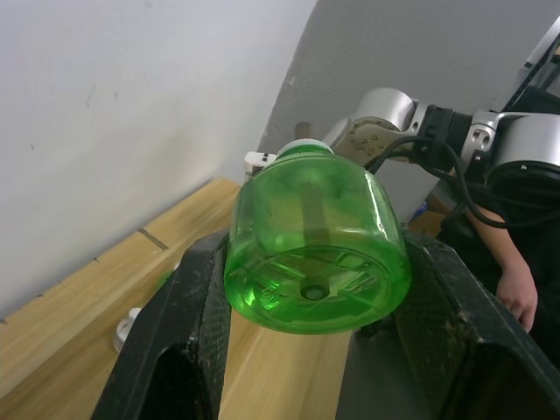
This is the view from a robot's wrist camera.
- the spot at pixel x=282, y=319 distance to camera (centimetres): 9.1
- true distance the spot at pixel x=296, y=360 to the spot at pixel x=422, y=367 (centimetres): 31.0
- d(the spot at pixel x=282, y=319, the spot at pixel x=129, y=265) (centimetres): 33.0
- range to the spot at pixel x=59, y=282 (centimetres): 33.8
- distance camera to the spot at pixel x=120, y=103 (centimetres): 30.1
